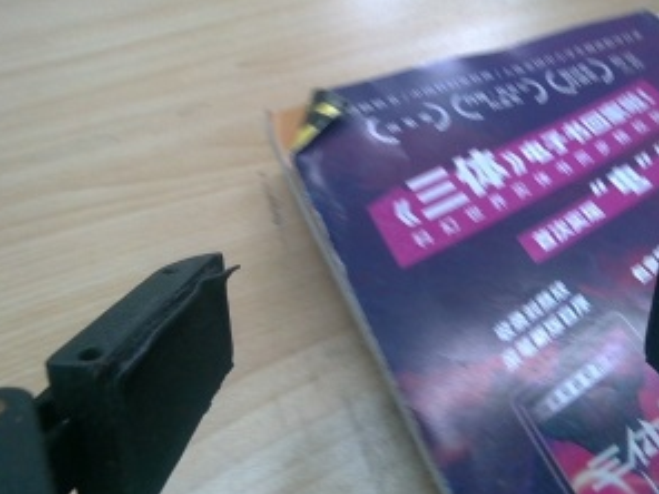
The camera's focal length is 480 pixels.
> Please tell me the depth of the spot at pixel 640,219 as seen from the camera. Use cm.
13.4
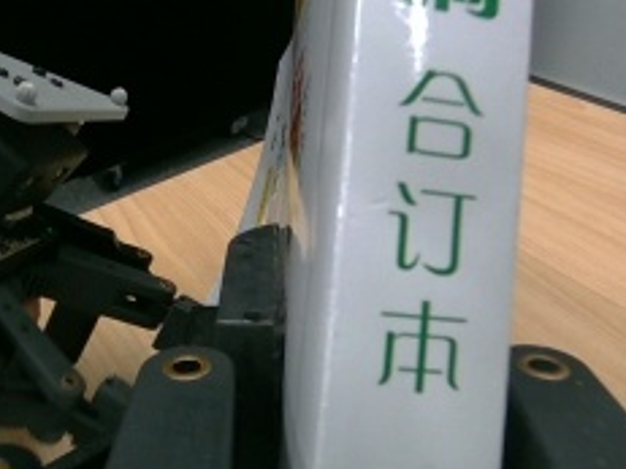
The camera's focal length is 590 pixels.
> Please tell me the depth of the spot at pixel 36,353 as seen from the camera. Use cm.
16.5
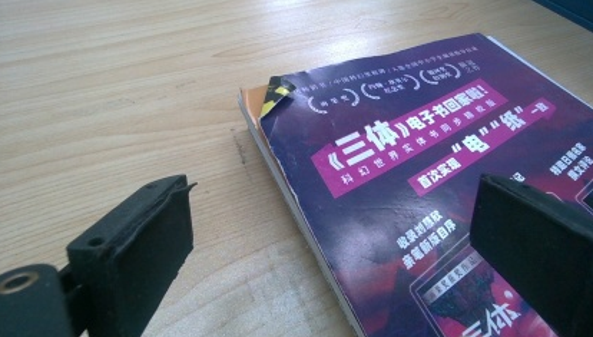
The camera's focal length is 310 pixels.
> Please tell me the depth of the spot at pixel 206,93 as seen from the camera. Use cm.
21.3
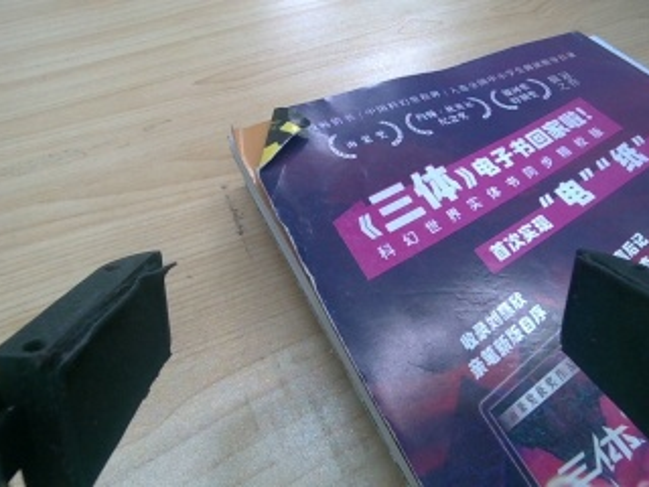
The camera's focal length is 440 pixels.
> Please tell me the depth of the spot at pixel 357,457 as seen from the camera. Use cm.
13.1
